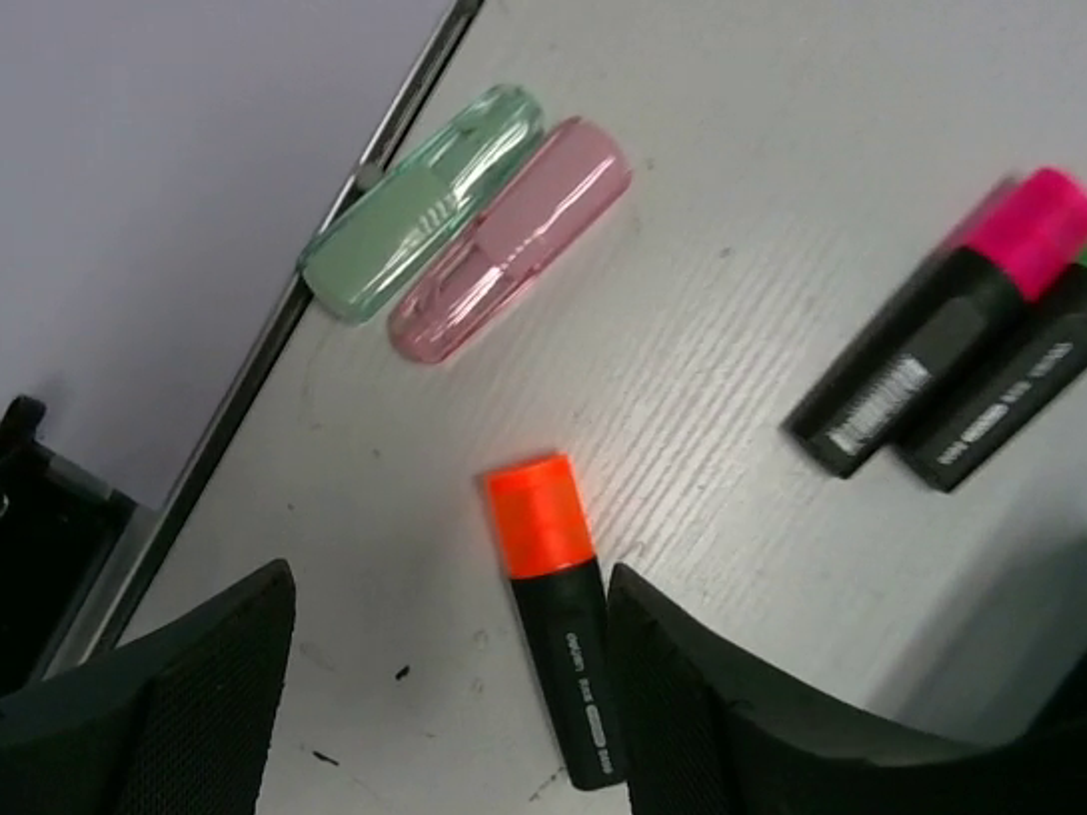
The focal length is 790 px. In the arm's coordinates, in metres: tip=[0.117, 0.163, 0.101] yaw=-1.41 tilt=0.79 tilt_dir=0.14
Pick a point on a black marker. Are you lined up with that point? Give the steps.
Black marker: at (1072, 328)
Spot straight below the gripper: (455, 513)
Error right in the image ≈ 0.180 m
Error up in the image ≈ 0.058 m
Image right, in the arm's axes = (cos(yaw), sin(yaw)) = (cos(-1.41), sin(-1.41)) = (0.160, -0.987)
Image up, in the arm's axes = (-sin(yaw), cos(yaw)) = (0.987, 0.160)
Move = error right × image right + error up × image up = 0.180 × (0.160, -0.987) + 0.058 × (0.987, 0.160) = (0.086, -0.168) m
Goal = tip + move = (0.117, 0.163) + (0.086, -0.168) = (0.203, -0.005) m
Length of the move = √(0.086² + (-0.168)²) = 0.189 m
Lined up (within 0.02 m)? 0.189 ≥ 0.02, so no
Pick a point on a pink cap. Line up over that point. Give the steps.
Pink cap: at (1046, 220)
Spot straight below the gripper: (455, 513)
Error right in the image ≈ 0.169 m
Error up in the image ≈ 0.088 m
Image right, in the arm's axes = (cos(yaw), sin(yaw)) = (cos(-1.41), sin(-1.41)) = (0.160, -0.987)
Image up, in the arm's axes = (-sin(yaw), cos(yaw)) = (0.987, 0.160)
Move = error right × image right + error up × image up = 0.169 × (0.160, -0.987) + 0.088 × (0.987, 0.160) = (0.114, -0.153) m
Goal = tip + move = (0.117, 0.163) + (0.114, -0.153) = (0.231, 0.010) m
Length of the move = √(0.114² + (-0.153)²) = 0.191 m
Lined up already (within 0.02 m)? 0.191 ≥ 0.02, so no
